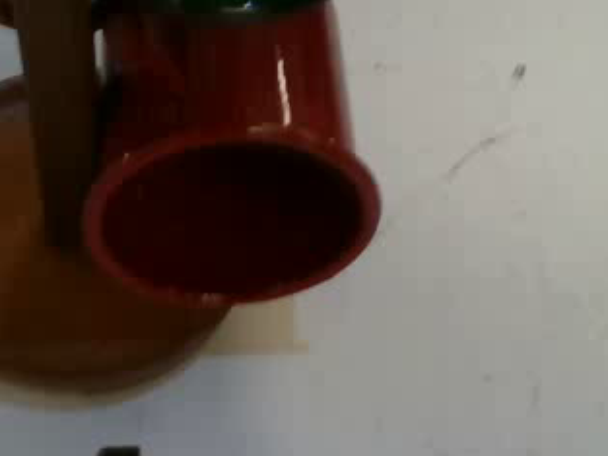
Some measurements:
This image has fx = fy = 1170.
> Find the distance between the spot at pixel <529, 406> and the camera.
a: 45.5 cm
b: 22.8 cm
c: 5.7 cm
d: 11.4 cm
a
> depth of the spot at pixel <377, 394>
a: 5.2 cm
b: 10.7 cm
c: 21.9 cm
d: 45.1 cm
d
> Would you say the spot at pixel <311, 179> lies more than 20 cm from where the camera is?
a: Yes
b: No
a
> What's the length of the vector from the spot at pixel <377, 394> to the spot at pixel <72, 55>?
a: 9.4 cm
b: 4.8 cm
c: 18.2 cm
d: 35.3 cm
c
